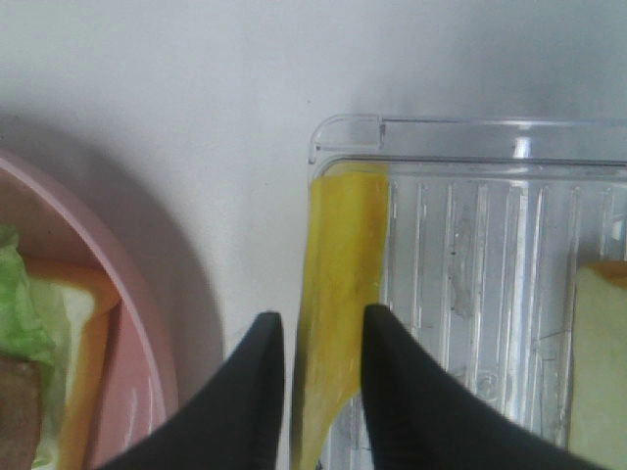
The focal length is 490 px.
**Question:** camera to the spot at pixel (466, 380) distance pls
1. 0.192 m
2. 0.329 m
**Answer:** 1

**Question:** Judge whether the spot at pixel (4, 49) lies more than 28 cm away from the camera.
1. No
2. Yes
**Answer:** 1

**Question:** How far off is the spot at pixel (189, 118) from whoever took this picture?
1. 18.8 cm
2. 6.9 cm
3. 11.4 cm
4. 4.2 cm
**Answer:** 1

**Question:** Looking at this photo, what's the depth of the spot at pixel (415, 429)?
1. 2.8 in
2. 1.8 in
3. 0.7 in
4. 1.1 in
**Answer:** 1

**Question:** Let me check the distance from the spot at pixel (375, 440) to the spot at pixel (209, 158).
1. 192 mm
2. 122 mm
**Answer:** 2

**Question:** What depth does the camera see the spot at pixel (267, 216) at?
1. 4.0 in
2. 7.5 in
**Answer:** 2

